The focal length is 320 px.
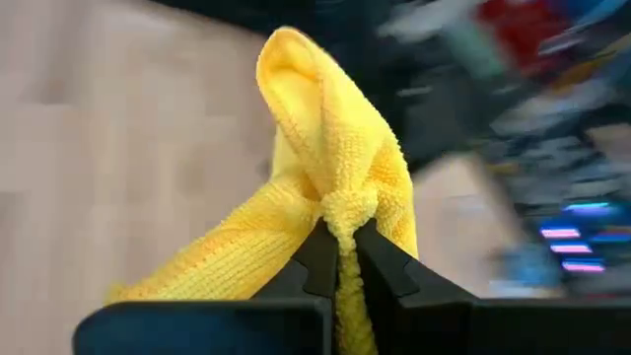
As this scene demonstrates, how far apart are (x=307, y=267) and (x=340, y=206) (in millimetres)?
22

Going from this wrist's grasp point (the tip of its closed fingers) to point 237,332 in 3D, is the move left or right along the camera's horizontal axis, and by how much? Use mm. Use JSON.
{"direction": "left", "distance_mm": 19}

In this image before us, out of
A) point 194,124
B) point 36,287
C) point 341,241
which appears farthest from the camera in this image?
point 194,124

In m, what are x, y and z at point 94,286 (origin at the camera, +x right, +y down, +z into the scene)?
(-0.155, 0.076, 0.223)

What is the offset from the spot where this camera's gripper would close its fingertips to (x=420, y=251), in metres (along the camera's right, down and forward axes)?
(0.121, 0.073, 0.288)

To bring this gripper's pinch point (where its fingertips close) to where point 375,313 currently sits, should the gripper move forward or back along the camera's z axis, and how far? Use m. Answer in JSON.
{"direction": "back", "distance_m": 0.037}

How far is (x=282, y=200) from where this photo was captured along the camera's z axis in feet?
0.318

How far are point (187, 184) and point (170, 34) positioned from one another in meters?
0.227

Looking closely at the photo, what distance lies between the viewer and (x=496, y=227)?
507 mm

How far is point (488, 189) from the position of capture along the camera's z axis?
0.564 metres

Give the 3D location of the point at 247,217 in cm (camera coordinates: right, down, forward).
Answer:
(-2.0, 1.2, 9.9)

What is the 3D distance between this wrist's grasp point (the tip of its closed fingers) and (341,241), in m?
0.022

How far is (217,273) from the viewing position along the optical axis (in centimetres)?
8.0

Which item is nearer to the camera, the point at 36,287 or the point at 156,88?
the point at 36,287

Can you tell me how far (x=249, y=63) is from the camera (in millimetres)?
448

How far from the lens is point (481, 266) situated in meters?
0.433

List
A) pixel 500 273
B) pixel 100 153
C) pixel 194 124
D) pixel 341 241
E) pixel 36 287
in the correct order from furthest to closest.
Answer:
pixel 500 273 → pixel 194 124 → pixel 100 153 → pixel 36 287 → pixel 341 241

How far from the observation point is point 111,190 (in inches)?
10.46

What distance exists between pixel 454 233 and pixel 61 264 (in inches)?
17.16

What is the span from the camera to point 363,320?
0.077 metres

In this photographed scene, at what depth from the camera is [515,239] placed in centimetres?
51.3

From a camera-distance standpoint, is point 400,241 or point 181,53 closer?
point 400,241

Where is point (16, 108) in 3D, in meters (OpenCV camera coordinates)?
(-0.251, -0.058, 0.267)

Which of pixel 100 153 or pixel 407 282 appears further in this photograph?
pixel 100 153

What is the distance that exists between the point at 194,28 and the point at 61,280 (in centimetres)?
35.2

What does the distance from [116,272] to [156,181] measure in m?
0.085

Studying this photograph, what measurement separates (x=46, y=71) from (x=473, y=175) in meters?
0.608
